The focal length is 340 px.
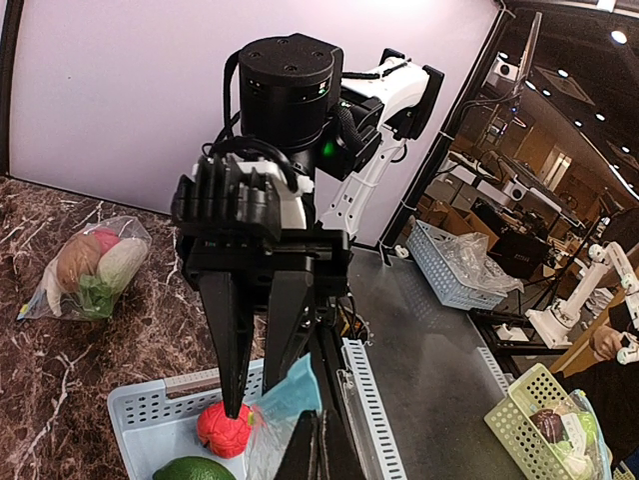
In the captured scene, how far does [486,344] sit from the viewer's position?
0.75 meters

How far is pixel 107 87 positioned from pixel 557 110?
5.53 meters

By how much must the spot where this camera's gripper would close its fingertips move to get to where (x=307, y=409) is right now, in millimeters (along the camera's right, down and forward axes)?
(-4, -4, 2)

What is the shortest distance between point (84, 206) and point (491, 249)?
3408 millimetres

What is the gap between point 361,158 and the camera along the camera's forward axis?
27.4 centimetres

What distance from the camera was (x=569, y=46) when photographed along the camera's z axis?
123.41 inches

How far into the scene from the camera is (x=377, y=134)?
28.3 centimetres

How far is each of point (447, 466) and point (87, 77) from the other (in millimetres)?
967

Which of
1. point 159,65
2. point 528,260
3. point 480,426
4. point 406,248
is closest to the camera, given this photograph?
point 480,426

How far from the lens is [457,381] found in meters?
0.60

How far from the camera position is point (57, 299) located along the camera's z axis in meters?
0.37

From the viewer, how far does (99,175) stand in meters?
0.66

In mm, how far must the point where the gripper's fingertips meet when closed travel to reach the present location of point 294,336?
81

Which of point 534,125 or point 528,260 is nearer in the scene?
point 528,260

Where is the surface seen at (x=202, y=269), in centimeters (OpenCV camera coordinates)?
(-5.9, 1.5, 17.9)

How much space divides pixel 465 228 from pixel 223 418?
351.1 cm

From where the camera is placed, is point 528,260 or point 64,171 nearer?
point 64,171

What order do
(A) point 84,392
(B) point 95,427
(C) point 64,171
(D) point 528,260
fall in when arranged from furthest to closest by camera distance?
(D) point 528,260 > (C) point 64,171 > (A) point 84,392 > (B) point 95,427

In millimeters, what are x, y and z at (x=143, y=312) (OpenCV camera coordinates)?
(-252, 106, 466)

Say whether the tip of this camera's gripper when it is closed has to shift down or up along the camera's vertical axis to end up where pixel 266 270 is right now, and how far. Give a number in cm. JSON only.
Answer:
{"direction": "up", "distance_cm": 3.9}

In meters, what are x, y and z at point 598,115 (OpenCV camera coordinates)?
(4.172, -1.826, 3.508)

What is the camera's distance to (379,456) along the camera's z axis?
411mm

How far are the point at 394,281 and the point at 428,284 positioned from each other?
12.4 cm

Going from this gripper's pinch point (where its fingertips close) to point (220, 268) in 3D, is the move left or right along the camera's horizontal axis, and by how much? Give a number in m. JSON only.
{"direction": "left", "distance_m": 0.051}

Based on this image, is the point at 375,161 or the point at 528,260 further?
the point at 528,260

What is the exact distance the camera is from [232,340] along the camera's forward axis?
0.547 feet

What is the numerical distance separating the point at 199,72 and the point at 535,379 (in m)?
0.96
